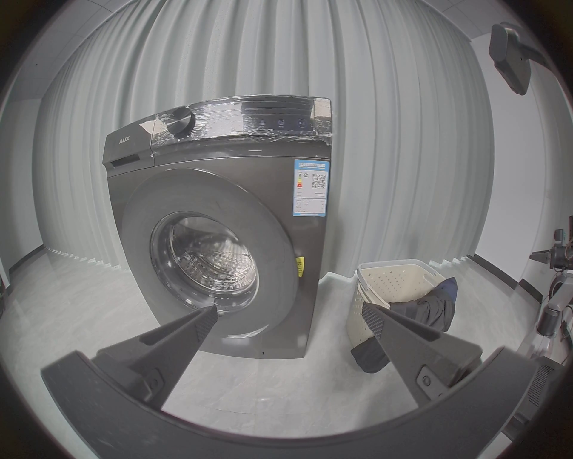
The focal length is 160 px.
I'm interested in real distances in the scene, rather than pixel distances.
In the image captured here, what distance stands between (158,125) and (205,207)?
8.56 inches

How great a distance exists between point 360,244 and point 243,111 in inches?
36.85

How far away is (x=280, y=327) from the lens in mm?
431

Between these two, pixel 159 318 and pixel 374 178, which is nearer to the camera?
pixel 159 318

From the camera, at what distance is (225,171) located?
0.902 feet

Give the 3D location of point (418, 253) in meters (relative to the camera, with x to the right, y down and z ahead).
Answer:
(1.147, 0.211, 1.085)

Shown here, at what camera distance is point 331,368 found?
1.555 ft

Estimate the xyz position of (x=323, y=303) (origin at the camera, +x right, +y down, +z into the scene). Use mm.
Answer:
(218, 427, 830)

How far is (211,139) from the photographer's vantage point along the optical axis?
246 mm

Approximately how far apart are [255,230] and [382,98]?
42.83 inches

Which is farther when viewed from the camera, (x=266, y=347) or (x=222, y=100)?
(x=266, y=347)

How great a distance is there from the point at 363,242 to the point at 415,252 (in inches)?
18.87

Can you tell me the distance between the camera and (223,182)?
24.8 cm

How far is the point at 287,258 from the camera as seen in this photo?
299 millimetres

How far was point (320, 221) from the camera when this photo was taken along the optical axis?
31.6 centimetres

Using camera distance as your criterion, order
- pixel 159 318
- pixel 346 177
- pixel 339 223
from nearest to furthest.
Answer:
pixel 159 318 → pixel 346 177 → pixel 339 223

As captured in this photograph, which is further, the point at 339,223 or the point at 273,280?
the point at 339,223

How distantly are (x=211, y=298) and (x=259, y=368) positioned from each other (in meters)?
0.36

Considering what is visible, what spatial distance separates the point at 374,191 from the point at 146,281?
3.838ft

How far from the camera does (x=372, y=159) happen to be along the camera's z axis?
74.7 centimetres

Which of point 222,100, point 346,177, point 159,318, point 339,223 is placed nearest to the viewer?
point 222,100

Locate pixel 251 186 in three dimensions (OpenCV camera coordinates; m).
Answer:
(-0.066, -0.082, 0.287)

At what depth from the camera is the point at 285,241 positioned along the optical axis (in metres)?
0.29
